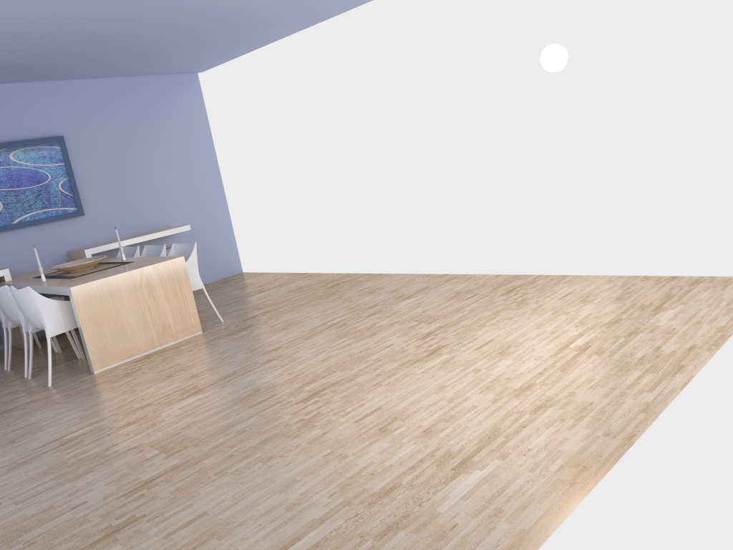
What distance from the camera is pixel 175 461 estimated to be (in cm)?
318

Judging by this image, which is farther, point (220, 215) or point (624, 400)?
point (220, 215)

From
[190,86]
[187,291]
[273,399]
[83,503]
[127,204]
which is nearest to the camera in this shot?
[83,503]

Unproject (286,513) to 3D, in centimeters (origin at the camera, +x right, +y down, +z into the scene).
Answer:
(-32, 94, 252)

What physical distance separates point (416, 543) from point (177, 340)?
152 inches

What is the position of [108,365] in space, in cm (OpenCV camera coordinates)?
(-209, 73, 514)

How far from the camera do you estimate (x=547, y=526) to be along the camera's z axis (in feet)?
7.00

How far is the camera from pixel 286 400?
12.2ft

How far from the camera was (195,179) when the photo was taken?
827 cm

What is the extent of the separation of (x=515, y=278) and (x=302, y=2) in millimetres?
3094

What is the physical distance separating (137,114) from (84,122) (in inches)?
25.9

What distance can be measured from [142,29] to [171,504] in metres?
4.34

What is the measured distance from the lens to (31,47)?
544 centimetres

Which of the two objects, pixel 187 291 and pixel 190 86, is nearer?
pixel 187 291

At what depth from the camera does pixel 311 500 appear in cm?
257

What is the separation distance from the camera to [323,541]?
228cm

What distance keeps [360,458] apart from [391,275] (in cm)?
396

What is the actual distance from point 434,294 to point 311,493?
3113 millimetres

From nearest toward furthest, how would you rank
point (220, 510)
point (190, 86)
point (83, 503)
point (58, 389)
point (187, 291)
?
point (220, 510) → point (83, 503) → point (58, 389) → point (187, 291) → point (190, 86)

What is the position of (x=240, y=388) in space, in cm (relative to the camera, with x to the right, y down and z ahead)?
(-81, 73, 408)

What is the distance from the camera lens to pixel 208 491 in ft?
9.22

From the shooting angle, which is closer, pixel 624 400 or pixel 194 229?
pixel 624 400

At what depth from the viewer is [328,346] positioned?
463cm
